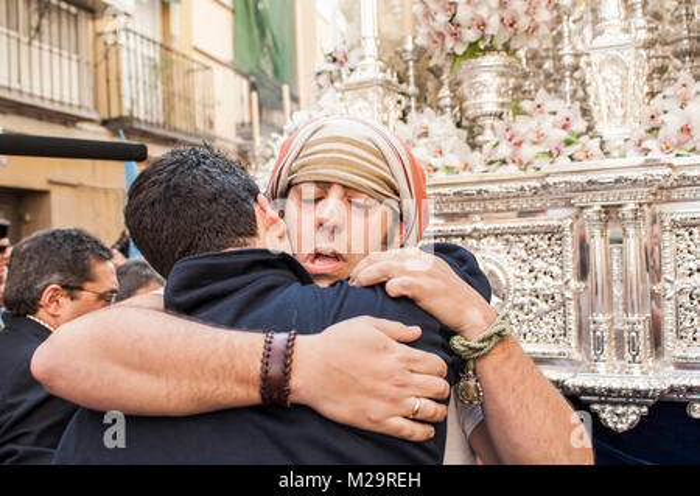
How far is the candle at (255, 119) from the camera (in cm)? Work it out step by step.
Edge pixels: (253, 90), (256, 146)
True size ≈ 36.1 cm
Size in pixels = sqrt((256 - 253)^2 + (146 - 90)^2) = 56 px
Focal length ≈ 690 px
Distance = focal length * true size / size in pixels = 690 * 36.1 / 56 = 444.8 cm
